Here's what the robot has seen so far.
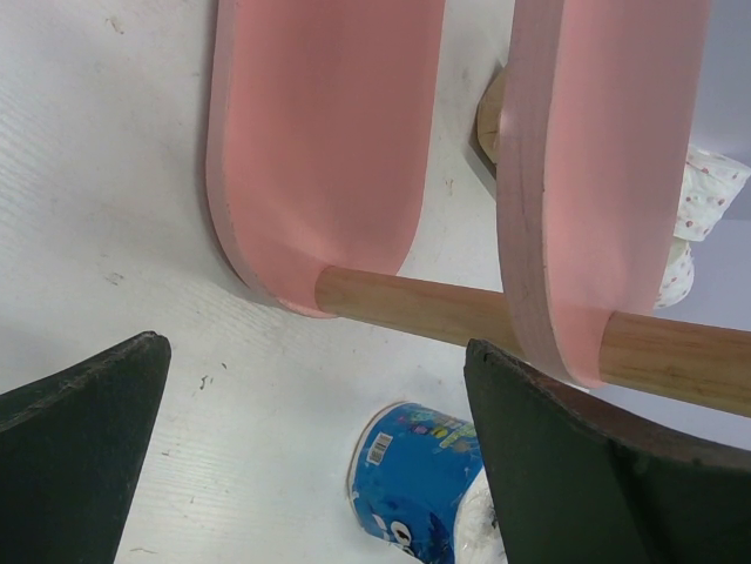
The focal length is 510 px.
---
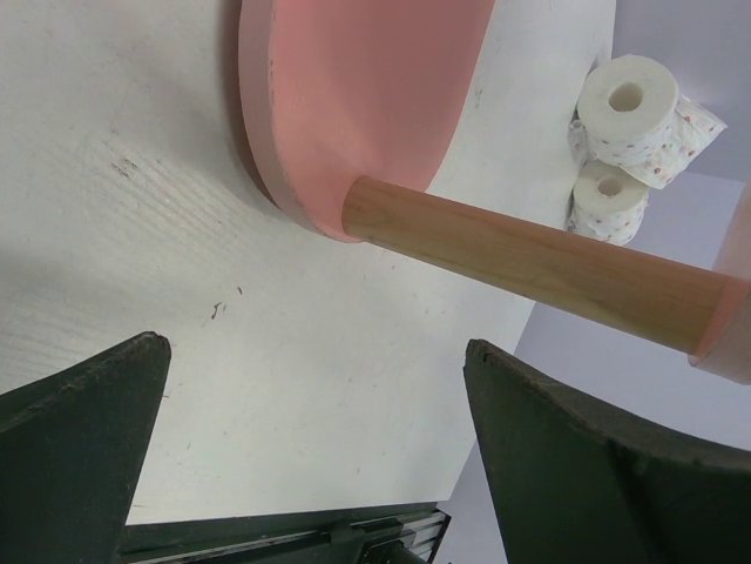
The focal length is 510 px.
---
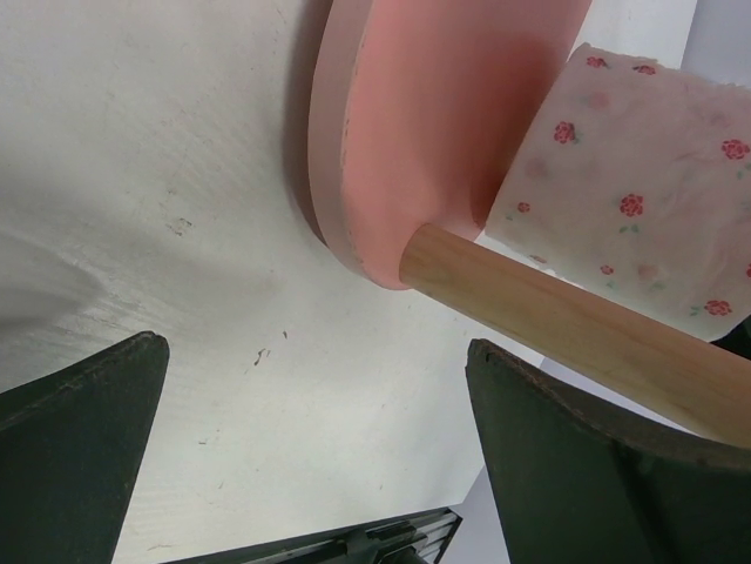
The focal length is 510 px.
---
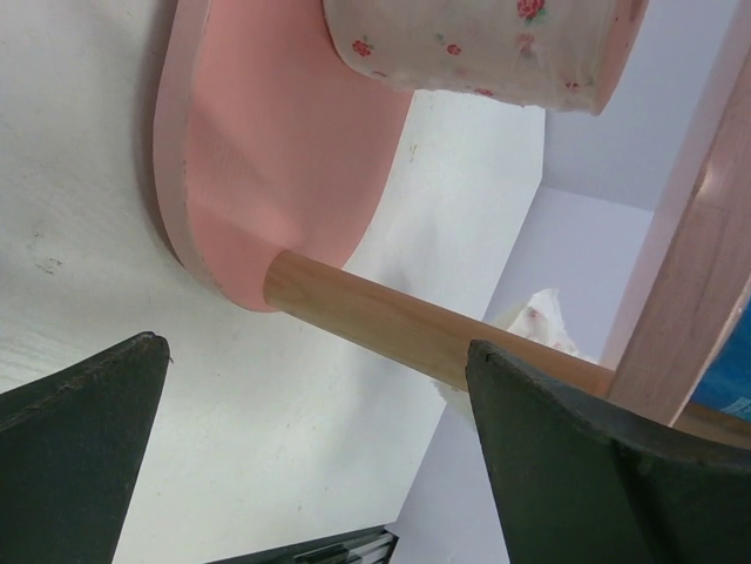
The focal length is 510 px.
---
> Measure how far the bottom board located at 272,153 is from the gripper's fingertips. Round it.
11 centimeters.
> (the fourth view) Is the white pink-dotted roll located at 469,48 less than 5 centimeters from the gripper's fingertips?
Nope.
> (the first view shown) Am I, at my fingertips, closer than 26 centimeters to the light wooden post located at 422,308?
Yep.
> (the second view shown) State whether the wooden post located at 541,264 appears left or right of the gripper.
Right.
